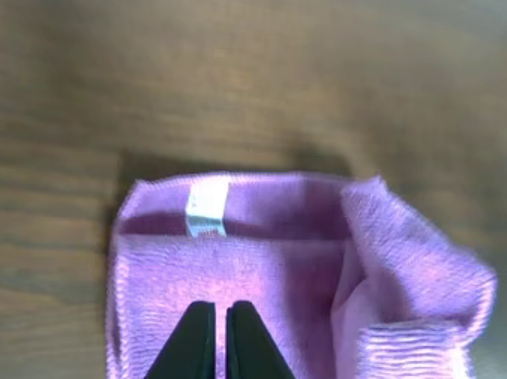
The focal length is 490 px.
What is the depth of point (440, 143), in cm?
35.8
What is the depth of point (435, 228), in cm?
33.3
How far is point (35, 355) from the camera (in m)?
0.20
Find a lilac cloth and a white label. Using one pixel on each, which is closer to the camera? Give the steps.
Lilac cloth: pixel (371, 294), depth ~ 20.5 cm
White label: pixel (207, 190), depth ~ 24.5 cm
Comparison: 20.5 < 24.5
Closer: lilac cloth
